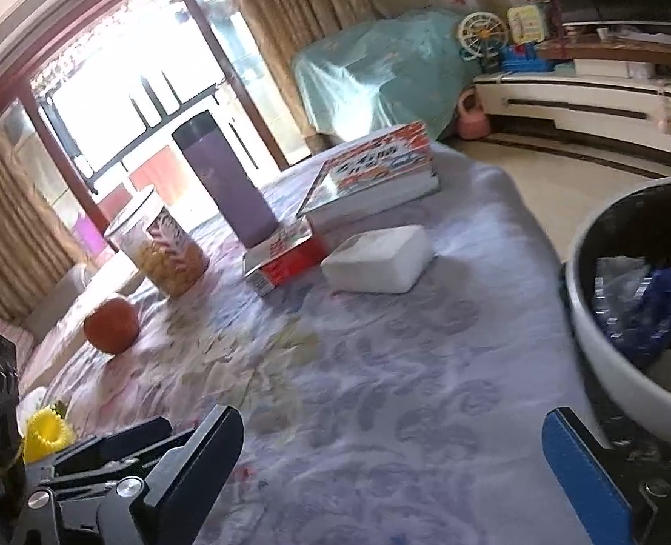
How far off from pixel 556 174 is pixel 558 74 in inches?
17.13

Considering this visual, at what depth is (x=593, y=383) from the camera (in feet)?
0.444

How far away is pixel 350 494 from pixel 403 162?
34.0 cm

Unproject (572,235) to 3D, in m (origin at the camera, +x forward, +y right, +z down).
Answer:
(0.907, 0.668, -0.119)

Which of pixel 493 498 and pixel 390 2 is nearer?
pixel 493 498

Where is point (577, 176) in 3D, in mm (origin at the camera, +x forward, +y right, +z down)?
(1103, 851, -368)

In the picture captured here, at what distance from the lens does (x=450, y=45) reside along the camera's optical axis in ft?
4.990

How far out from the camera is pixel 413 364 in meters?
0.205

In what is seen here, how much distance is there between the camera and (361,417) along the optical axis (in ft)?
0.647

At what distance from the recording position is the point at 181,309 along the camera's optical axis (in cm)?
47.6

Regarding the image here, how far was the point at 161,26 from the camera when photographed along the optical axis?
8.347 ft

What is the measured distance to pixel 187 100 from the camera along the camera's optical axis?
10.694 feet

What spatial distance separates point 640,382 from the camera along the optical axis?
0.336ft

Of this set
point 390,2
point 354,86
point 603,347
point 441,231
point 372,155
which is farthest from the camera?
point 390,2

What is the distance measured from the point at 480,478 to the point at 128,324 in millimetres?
522

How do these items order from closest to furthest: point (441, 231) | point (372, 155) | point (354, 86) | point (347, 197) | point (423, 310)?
1. point (423, 310)
2. point (441, 231)
3. point (347, 197)
4. point (372, 155)
5. point (354, 86)

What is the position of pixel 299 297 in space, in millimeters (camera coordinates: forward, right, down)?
(333, -33, 22)

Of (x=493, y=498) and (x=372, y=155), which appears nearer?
(x=493, y=498)

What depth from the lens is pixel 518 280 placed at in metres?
0.206

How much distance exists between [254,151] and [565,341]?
3583 mm

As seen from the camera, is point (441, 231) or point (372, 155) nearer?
point (441, 231)

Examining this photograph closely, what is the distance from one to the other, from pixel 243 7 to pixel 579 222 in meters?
2.281
